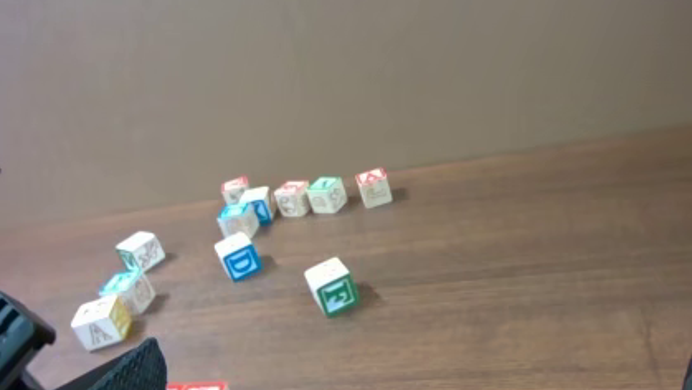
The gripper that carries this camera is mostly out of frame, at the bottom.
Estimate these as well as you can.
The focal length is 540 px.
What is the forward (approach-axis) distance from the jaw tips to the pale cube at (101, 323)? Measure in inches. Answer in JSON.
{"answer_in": 10.8}
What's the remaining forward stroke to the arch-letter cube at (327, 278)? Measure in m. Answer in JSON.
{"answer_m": 0.274}
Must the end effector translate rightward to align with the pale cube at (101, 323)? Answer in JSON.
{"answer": false}
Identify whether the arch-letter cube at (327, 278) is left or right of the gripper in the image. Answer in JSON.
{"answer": "left"}
